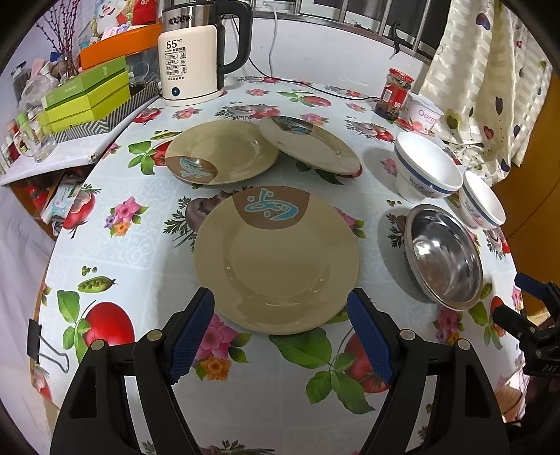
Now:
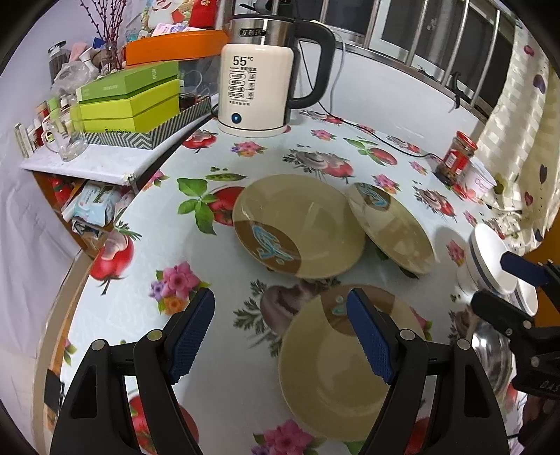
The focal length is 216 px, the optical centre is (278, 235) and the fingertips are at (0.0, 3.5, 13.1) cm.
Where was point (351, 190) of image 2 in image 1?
[264, 120]
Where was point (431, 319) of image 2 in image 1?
[363, 219]
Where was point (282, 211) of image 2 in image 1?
[206, 147]
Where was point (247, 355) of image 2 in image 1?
[173, 254]
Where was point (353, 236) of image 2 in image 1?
[266, 153]
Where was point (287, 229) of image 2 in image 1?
[209, 157]
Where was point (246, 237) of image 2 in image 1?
[174, 167]
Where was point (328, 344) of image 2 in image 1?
[240, 238]
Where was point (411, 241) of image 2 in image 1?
[332, 153]
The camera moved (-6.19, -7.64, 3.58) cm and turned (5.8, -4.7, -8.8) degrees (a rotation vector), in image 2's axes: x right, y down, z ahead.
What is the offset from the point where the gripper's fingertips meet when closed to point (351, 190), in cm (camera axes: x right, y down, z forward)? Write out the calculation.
Same point in image 1: (264, 120)
Lens distortion: noticeable, but triangulation still works here
With the camera's turn undone = (264, 120) rotated by (-5.8, 4.7, 8.8) degrees = (297, 147)
Shift in x = 297 - 351 = -54 px
Pixels from centre = 297 - 278 = 19 px
Depth = (focal length · move right - pixels from centre · move ahead) / shift = (216 · (-6.19) - 19 · 3.58) / (-54) = (-1337.04 - 68.02) / (-54) = -1405.06 / (-54) = 26.0 cm
Right of the camera ≈ 9.3 cm
Down from the camera ≈ -5.7 cm
From the fingertips = (right, down, depth) - fingertips = (9.3, -5.7, 26.0) - (0.0, 3.5, 13.1) = (9.3, -9.2, 12.9) cm
Would closing now pinch that exact spot? no
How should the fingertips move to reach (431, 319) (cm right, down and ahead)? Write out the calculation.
Same point in image 1: (363, 219)
Lens distortion: too large to triangulate
Depth ≈ 18.9 cm
Right of the camera ≈ 17.7 cm
Down from the camera ≈ 9.8 cm
From the fingertips = (right, down, depth) - fingertips = (17.7, 9.8, 18.9) - (0.0, 3.5, 13.1) = (17.7, 6.3, 5.8) cm
Would closing now pinch that exact spot? no
